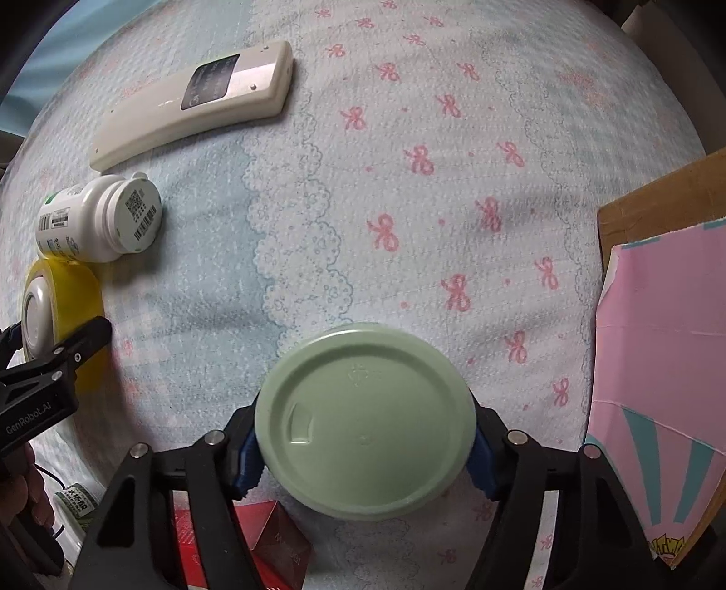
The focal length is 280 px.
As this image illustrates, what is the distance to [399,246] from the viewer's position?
0.355ft

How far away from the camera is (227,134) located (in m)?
0.111

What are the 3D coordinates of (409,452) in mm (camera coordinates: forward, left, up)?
(77, -14, -44)

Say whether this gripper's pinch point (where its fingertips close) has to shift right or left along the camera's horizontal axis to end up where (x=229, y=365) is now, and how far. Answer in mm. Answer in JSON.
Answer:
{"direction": "left", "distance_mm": 61}

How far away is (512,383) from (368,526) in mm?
99

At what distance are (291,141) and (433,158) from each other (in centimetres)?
6.5

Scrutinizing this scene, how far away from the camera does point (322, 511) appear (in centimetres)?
7.7

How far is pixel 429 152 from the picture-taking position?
10.6cm

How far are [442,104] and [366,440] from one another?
0.147 m

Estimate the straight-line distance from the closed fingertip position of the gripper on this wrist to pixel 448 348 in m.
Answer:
0.045

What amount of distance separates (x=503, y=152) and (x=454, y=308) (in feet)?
0.261

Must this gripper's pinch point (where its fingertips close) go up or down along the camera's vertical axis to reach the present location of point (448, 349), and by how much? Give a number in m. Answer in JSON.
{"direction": "up", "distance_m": 0.021}

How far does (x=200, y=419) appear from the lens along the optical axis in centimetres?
11.3

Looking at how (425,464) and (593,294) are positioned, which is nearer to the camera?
(425,464)

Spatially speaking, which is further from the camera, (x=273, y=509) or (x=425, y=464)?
(x=273, y=509)

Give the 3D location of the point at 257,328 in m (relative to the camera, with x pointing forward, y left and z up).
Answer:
(0.112, 0.045, -0.008)

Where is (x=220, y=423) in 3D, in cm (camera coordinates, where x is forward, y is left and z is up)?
(11.3, 6.8, -5.4)

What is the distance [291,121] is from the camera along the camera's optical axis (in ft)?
0.358

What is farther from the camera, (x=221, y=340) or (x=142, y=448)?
(x=221, y=340)

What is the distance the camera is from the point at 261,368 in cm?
11.2

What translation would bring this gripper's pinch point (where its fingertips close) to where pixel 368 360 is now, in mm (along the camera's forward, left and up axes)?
(-50, 0, 22)

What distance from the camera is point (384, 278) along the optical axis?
0.109 m

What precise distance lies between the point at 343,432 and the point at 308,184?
98 millimetres

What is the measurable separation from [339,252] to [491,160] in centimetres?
8.2

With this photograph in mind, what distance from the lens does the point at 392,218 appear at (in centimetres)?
10.8
